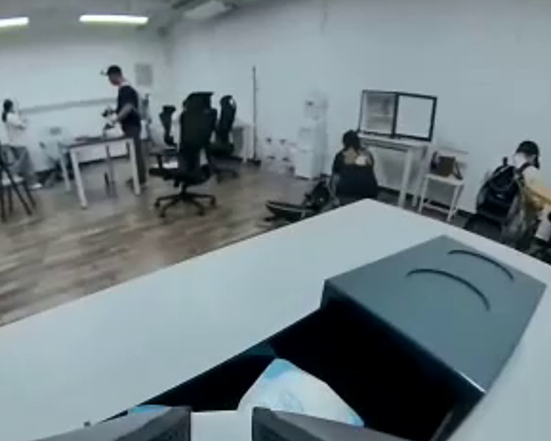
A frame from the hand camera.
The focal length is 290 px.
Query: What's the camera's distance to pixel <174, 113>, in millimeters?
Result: 5521
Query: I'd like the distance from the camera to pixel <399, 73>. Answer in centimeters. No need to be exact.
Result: 329
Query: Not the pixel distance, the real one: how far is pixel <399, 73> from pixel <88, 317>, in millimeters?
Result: 3936
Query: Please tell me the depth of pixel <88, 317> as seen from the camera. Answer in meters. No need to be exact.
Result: 0.27
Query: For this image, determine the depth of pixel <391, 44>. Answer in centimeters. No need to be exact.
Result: 326
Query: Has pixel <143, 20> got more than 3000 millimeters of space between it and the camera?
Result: yes
